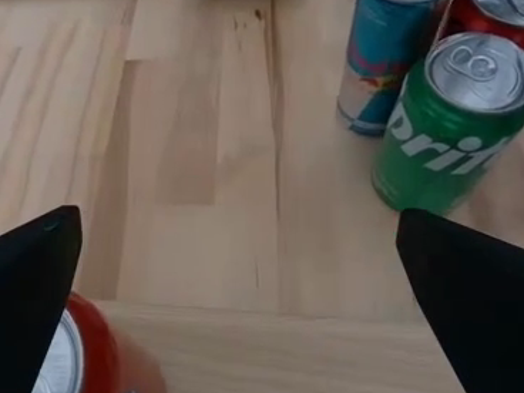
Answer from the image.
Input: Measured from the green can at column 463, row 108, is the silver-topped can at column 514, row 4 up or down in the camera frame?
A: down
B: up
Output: B: up
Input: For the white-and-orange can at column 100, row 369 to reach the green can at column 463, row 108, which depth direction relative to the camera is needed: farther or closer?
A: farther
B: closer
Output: A: farther
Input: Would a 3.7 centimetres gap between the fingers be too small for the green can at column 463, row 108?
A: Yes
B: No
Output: A: Yes
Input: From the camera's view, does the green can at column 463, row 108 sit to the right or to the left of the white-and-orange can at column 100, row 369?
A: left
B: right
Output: B: right
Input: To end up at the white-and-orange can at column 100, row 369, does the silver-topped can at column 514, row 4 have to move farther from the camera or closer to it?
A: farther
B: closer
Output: B: closer
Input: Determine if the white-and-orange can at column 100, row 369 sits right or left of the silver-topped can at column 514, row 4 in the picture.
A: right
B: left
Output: B: left
